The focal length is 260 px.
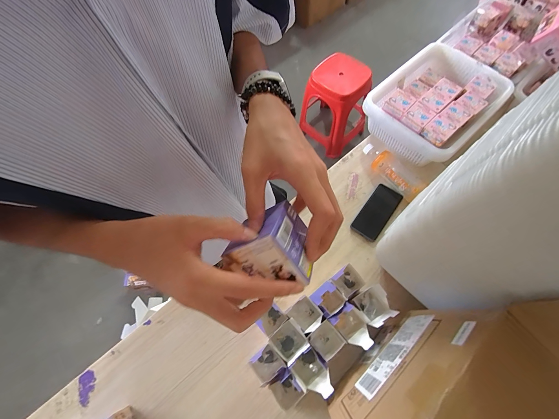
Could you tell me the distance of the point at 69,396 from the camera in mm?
577

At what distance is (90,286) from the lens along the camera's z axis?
166.0 cm

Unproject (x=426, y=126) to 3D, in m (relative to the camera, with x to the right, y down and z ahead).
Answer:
(0.364, -0.205, 0.630)

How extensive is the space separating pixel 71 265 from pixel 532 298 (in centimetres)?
215.4

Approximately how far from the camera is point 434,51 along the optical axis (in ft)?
2.64

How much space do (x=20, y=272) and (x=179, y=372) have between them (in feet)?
5.15

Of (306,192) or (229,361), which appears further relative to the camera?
(229,361)

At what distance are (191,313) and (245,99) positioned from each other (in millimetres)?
572

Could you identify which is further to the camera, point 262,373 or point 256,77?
point 262,373

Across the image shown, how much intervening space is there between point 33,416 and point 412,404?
0.78 metres

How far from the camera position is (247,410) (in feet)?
1.83

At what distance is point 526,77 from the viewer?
0.74 m

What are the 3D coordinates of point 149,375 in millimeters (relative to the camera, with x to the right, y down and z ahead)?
(-302, 386, 594)

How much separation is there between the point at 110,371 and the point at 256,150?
0.67 meters

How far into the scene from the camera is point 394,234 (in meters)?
0.46

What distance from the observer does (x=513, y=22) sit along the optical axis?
82.8 cm

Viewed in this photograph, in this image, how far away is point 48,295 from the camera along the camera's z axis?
1.52 m

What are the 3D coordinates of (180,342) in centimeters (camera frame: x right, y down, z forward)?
(-24.2, 32.4, 62.3)

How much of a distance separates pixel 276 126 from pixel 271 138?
18 millimetres

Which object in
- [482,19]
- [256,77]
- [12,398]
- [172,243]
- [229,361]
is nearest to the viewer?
[172,243]

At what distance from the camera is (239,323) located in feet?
0.73

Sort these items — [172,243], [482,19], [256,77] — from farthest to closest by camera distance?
[482,19]
[256,77]
[172,243]

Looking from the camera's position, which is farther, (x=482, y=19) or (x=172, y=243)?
(x=482, y=19)
